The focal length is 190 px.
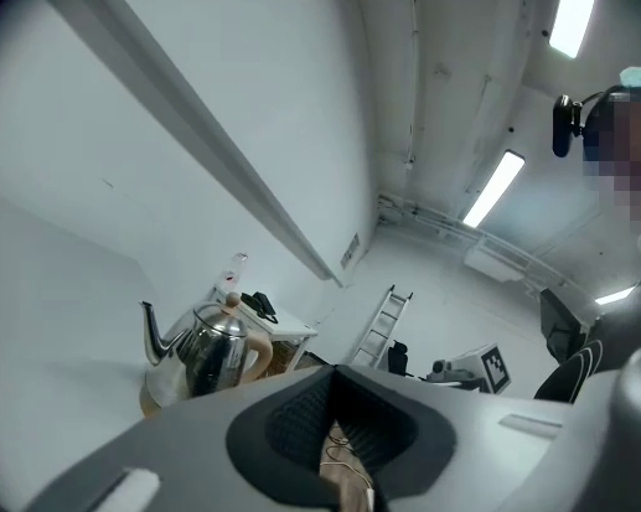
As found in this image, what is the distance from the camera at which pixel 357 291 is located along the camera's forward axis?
3308 mm

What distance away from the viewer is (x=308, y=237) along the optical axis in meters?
1.749

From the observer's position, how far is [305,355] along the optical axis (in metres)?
3.131

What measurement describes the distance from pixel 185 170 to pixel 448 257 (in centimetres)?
380.2

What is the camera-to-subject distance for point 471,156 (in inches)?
66.92

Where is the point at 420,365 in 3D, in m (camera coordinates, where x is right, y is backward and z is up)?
(1.642, -2.503, -1.782)

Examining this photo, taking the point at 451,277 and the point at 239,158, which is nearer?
the point at 239,158

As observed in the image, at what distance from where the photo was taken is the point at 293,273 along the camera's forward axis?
2.060m

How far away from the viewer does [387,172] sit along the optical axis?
8.155 ft

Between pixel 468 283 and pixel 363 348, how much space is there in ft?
7.353

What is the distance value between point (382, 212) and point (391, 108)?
6.322ft

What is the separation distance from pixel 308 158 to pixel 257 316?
1147mm

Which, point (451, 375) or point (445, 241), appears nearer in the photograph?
point (451, 375)

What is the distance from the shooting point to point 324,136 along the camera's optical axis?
135.1cm

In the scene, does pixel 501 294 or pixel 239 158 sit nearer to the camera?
pixel 239 158

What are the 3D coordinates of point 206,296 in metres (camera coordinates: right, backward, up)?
(-0.808, -1.208, -0.271)

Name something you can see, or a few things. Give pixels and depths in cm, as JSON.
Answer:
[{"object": "kettle", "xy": [208, 345], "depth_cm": 22.6}]

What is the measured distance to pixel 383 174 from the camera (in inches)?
100.29
